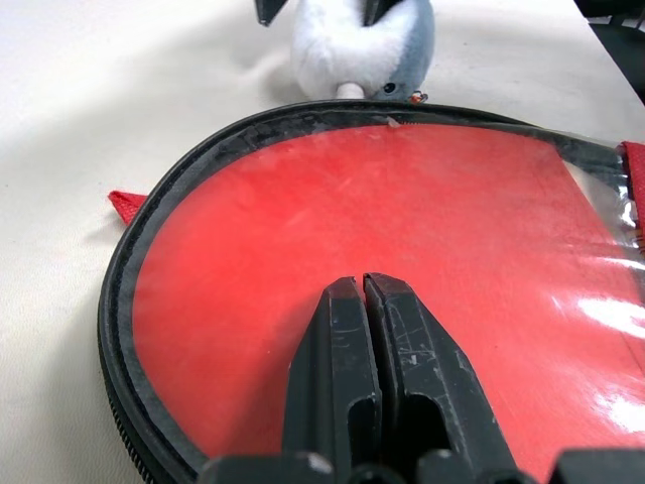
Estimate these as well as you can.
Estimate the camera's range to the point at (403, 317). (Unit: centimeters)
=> 7.3 cm
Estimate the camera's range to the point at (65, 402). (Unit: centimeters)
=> 10.7 cm
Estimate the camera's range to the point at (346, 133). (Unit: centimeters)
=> 16.2 cm
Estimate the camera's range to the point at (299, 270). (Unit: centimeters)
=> 11.6 cm
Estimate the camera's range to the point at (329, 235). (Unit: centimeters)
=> 12.7 cm
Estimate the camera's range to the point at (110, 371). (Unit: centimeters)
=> 8.6 cm
